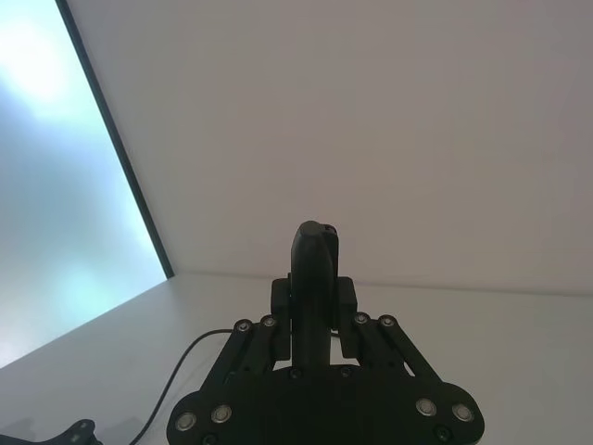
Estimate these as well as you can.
**Depth estimate for the spot at pixel (198, 108), please. Give it in cm.**
The camera sees the spot at pixel (198, 108) at a depth of 69.9cm.

**Is the gap between the camera and the spot at pixel (380, 69) smaller than 90cm? Yes or no?**
Yes.

**Now determine: the spot at pixel (228, 172) or the spot at pixel (304, 94), which is farther from the camera?**
Given the spot at pixel (228, 172) and the spot at pixel (304, 94), the farther one from the lens is the spot at pixel (228, 172).

**what is distance of the spot at pixel (27, 244) to the camera
Give it in cm.**
Measured from the camera, the spot at pixel (27, 244) is 82.2cm away.

**Tell me how far into the scene the spot at pixel (414, 405) sits, measured from the camera. Give it in cm.**
The spot at pixel (414, 405) is at a depth of 10.1cm.

**Tell me the distance from the camera to the spot at pixel (164, 366). Give it in cm.**
The distance between the camera and the spot at pixel (164, 366) comes out to 52.4cm.

**What's the 3D distance the spot at pixel (228, 172) to the spot at pixel (414, 405)? Give it in cm.**
The straight-line distance between the spot at pixel (228, 172) and the spot at pixel (414, 405) is 66.3cm.

